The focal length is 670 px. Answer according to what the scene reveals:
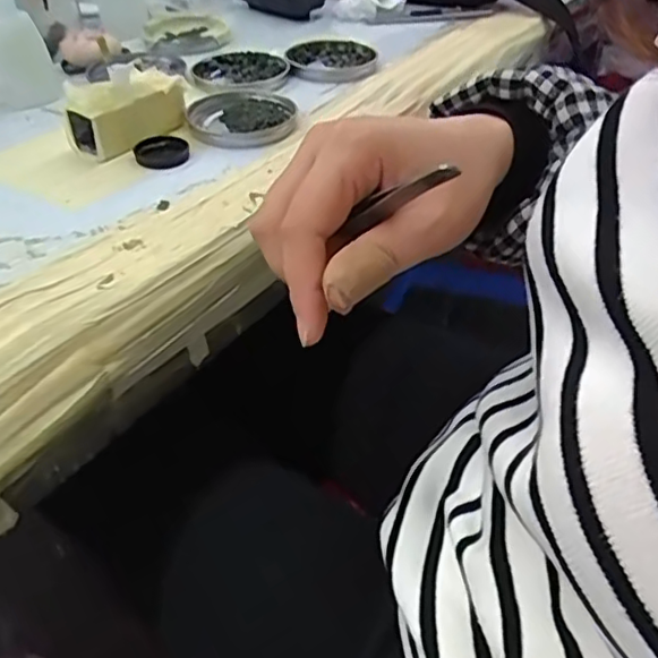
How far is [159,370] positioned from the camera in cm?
36.9

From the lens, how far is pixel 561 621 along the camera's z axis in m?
0.252

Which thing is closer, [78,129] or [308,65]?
[78,129]

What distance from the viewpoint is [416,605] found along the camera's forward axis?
31.4 cm

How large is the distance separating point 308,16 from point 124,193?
386 mm

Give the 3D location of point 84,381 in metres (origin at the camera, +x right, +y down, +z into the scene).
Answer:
(-0.112, 0.024, 0.310)

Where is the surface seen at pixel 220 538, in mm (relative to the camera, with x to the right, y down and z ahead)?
(-66, 127, 409)

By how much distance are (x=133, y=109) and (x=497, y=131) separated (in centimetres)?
26.2

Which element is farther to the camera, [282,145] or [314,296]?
[282,145]

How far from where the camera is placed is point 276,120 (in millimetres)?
493

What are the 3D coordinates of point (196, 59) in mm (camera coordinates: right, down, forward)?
(-115, -233, 586)

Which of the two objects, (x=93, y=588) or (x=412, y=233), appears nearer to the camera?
(x=412, y=233)

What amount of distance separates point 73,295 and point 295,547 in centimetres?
20.3

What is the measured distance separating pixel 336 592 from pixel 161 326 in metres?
0.195

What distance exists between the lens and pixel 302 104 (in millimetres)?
513

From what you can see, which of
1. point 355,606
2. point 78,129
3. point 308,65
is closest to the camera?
point 355,606

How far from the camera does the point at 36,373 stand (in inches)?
11.68

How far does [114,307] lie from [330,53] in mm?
374

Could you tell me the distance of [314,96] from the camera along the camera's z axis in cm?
53.6

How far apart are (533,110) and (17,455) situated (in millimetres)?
282

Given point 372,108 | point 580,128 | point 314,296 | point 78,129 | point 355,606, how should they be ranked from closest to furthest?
point 314,296 → point 580,128 → point 355,606 → point 78,129 → point 372,108

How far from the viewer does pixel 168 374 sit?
1.245 ft

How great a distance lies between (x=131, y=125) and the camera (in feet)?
1.499
